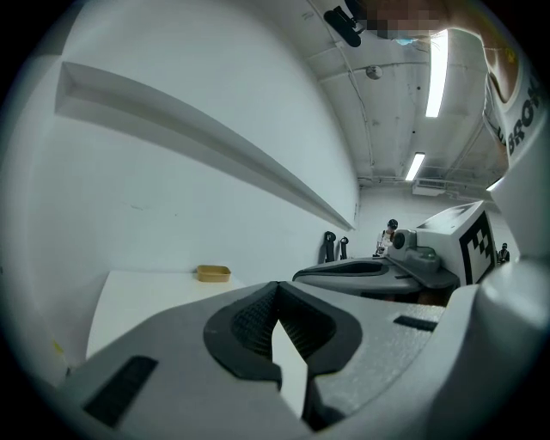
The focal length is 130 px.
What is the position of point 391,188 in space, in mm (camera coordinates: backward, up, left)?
(-3548, 1051, -4024)

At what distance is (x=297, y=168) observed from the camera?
1003mm

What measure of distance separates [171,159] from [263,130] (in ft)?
1.745

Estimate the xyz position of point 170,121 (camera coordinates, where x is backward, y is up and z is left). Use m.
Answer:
(-0.439, 0.477, 0.511)

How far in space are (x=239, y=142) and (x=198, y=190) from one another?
343 millimetres

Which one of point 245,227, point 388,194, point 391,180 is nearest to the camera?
point 245,227

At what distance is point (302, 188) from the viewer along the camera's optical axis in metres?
1.254

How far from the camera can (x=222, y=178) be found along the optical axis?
2.308 ft

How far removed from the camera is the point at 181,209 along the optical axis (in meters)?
0.555

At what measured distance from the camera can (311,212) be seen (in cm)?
160.1

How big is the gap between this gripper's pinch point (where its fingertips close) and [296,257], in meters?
1.368

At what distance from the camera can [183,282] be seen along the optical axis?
1.602 feet

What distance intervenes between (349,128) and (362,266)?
2958mm

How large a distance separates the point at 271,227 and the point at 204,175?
628mm

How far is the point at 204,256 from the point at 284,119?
1.067 m

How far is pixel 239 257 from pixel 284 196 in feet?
2.143

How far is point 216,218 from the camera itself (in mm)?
703

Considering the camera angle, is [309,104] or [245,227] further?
[309,104]

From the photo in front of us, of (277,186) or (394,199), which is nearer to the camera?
(277,186)

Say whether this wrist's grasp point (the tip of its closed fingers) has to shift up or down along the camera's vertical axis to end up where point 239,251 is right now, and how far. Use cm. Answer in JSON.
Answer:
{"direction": "down", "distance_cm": 16.4}

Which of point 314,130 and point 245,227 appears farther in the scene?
point 314,130

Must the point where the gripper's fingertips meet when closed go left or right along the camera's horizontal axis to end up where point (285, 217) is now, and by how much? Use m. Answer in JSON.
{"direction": "right", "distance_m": 0.090}

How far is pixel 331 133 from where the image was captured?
1622 mm

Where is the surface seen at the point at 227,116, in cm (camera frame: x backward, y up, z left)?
(-50.9, 49.5, 23.1)

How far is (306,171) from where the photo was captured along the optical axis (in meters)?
1.118

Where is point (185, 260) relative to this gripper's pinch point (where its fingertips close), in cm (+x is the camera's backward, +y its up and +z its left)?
(-46.7, -16.4, 47.4)

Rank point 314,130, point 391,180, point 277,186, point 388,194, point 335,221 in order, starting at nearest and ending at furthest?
point 277,186
point 314,130
point 335,221
point 391,180
point 388,194
